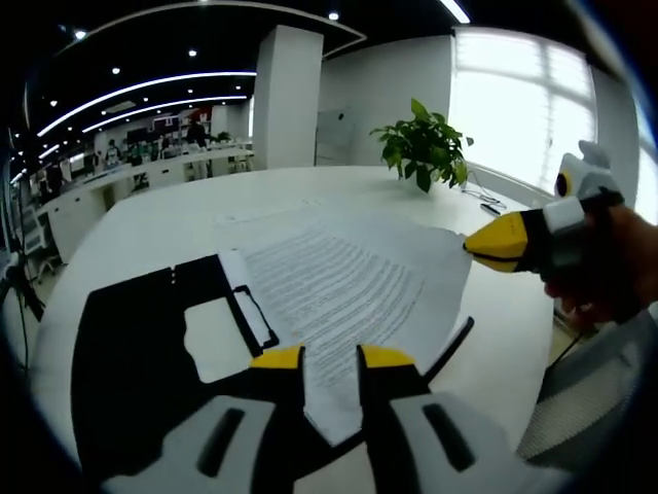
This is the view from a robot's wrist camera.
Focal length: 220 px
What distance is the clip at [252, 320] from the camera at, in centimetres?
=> 20
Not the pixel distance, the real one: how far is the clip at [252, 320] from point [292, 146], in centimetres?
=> 290
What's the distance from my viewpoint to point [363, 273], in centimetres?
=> 29
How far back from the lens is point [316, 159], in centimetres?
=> 378
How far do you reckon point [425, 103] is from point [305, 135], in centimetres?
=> 166
